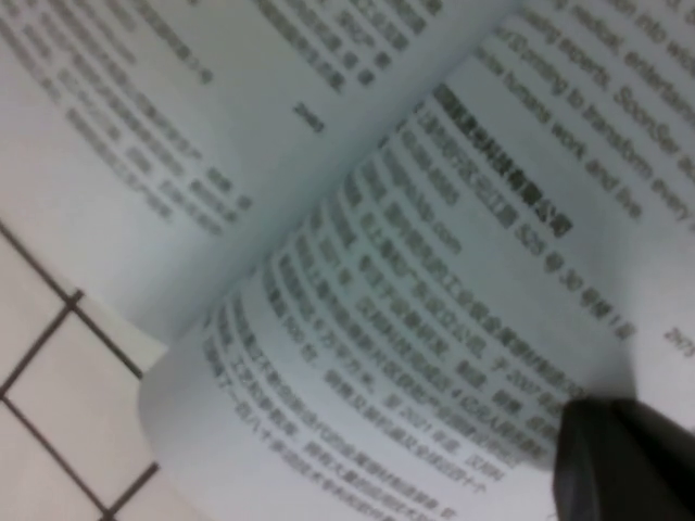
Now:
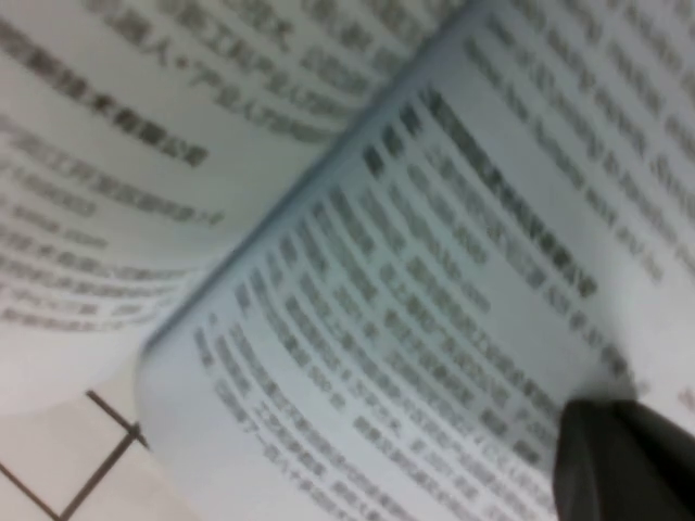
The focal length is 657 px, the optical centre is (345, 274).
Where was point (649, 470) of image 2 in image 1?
on the gripper
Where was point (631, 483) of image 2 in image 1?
on the gripper
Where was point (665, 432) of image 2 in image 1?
on the gripper
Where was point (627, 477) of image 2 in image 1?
on the gripper
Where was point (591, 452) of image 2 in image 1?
on the gripper
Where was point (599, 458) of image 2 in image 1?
on the gripper
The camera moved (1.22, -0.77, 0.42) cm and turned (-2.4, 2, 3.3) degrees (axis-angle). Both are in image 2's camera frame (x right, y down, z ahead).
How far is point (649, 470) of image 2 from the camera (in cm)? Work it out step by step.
Match in image 1: it moves with the camera, so can't triangulate
Depth ≈ 9.0 cm
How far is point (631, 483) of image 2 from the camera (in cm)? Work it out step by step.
Match in image 1: it moves with the camera, so can't triangulate
Depth ≈ 8.7 cm
